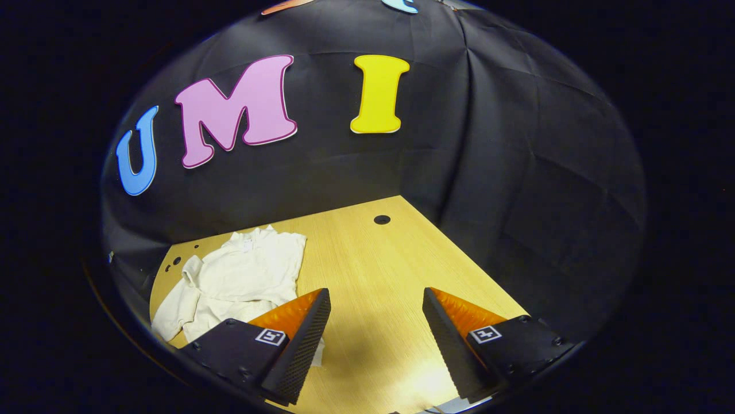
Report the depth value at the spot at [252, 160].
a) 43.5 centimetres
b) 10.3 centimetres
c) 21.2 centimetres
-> a
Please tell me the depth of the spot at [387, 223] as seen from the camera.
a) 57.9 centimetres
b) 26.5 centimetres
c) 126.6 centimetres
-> a
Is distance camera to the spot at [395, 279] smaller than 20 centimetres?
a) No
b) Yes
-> a
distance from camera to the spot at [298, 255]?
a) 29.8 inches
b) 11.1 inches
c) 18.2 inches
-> c
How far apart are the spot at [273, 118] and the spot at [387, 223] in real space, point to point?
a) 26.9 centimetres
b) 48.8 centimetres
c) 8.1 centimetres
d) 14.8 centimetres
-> b
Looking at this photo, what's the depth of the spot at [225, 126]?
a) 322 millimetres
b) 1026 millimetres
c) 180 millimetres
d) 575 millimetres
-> a
